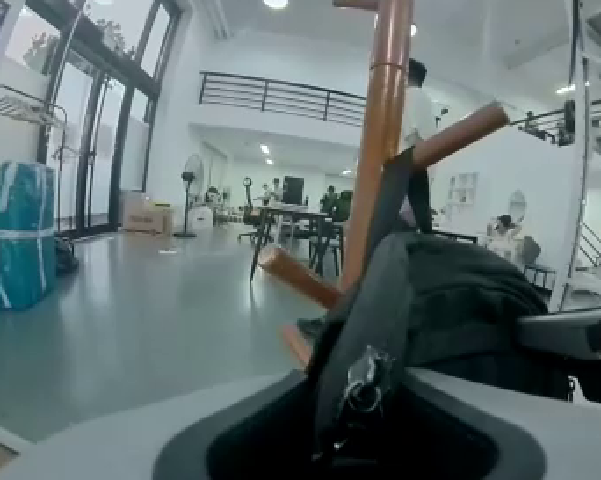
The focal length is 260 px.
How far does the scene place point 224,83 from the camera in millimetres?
5410

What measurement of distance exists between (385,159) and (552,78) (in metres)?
6.335

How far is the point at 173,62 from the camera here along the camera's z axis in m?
4.519

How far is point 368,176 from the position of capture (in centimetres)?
19.6

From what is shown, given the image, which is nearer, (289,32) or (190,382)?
(190,382)

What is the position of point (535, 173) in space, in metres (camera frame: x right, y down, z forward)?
(3.699, -1.111, 3.189)

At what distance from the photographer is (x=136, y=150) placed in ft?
14.212

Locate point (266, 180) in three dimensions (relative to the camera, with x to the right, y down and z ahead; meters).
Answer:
(-0.794, -1.358, 6.028)

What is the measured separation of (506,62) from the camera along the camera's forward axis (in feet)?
12.711

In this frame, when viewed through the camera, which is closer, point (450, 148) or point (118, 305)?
point (450, 148)

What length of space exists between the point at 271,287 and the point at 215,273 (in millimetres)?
687

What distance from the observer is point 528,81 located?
3704mm

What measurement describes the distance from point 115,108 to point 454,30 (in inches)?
236.45

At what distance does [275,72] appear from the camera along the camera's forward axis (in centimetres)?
540.2

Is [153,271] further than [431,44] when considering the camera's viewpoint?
No

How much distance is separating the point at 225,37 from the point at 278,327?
6.400 meters

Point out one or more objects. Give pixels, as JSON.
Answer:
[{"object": "bag", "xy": [461, 310]}]

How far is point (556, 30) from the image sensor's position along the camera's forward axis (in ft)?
8.561
